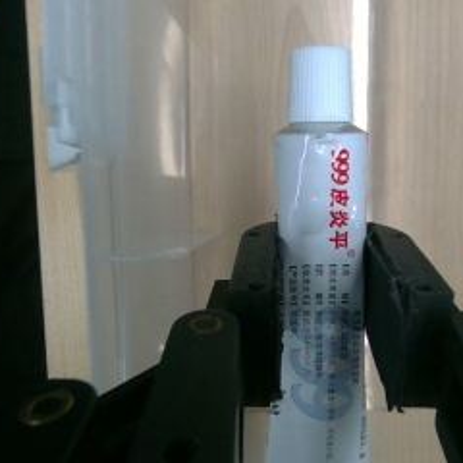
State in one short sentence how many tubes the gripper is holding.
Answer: The gripper is holding one tube.
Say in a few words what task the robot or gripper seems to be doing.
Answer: Picking up or moving an ointment tube
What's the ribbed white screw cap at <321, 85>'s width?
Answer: 0.5 inches
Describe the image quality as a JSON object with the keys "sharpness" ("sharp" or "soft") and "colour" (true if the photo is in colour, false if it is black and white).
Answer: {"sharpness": "soft", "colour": true}
